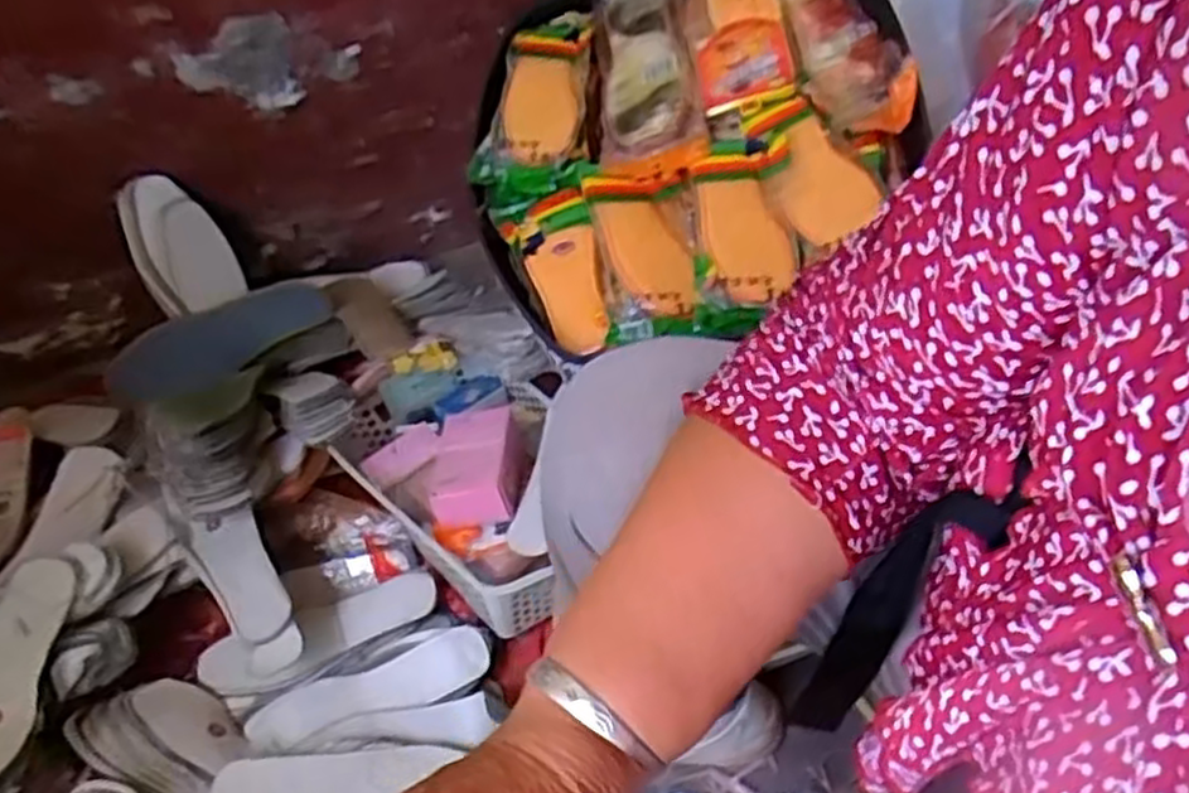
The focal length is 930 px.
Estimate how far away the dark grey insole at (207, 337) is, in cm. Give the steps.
Endpoints: (107, 381), (331, 305)
Real size ≈ 25.1 cm
Size in the image = √((331 - 107)² + (381 - 305)²) = 237 px
Distance = focal length × real size / size in the image = 930 × 25.1 / 237 = 98.5 cm
